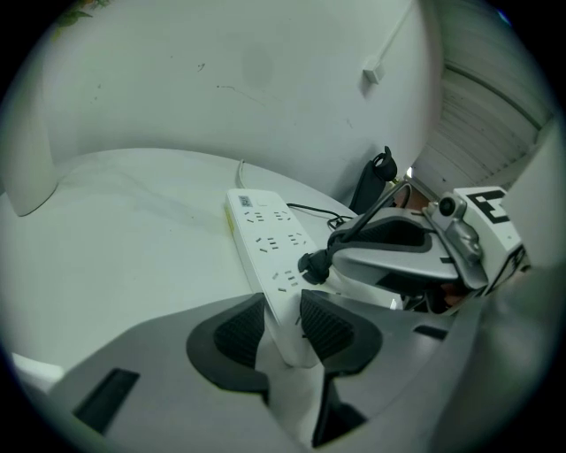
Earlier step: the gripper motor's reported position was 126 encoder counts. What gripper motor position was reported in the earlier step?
The reported gripper motor position was 126 encoder counts.
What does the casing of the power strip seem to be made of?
White plastic
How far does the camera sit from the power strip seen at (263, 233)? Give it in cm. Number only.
14.9
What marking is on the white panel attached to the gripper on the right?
It has a bold black blocky marking on a white background.
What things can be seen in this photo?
A white power strip on a white table, a black plug held by another robot gripper, some black cable, a white wall and the near gripper's jaws are in view.
